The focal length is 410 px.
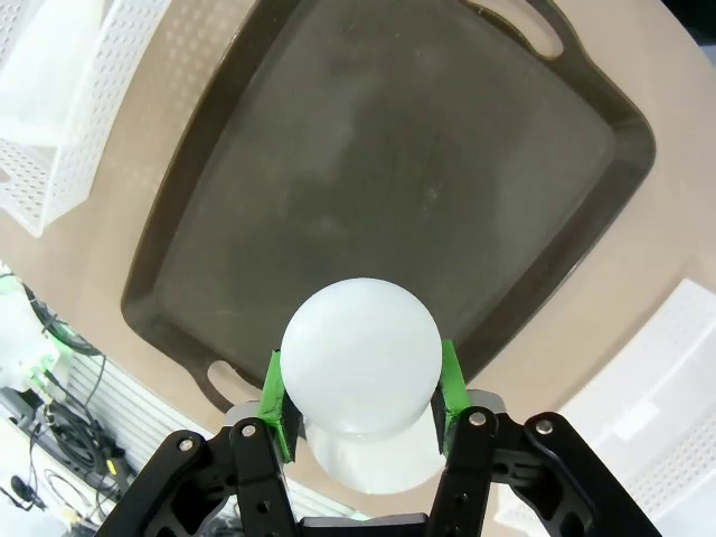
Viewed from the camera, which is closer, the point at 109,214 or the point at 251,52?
the point at 251,52

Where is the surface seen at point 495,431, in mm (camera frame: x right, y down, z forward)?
(35, 39, 95)

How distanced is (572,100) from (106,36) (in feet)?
1.053

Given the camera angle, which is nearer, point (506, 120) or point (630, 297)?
point (506, 120)

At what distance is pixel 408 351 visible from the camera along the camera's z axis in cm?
12.1

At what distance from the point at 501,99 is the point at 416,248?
12.6 centimetres

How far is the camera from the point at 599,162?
25.7cm

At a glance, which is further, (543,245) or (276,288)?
(276,288)

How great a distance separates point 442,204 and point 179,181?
0.666 ft

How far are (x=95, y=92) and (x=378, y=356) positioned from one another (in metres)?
0.276

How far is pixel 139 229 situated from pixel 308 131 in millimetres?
179

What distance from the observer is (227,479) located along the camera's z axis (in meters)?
0.098

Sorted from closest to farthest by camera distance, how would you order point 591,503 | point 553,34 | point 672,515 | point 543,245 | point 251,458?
point 591,503 → point 251,458 → point 553,34 → point 543,245 → point 672,515

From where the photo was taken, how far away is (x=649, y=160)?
22.5cm

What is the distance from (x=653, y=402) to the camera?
1.123 feet

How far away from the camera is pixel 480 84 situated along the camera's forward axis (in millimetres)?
248

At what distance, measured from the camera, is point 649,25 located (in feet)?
0.678

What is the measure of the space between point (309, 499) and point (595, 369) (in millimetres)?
629

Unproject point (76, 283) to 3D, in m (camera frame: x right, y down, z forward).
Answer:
(-0.301, 0.008, 0.362)

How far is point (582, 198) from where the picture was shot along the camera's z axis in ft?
0.884

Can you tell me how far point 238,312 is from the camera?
1.133 feet

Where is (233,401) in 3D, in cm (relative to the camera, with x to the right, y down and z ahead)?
(-12.2, 12.1, 37.2)

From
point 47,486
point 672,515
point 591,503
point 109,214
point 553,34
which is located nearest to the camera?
point 591,503
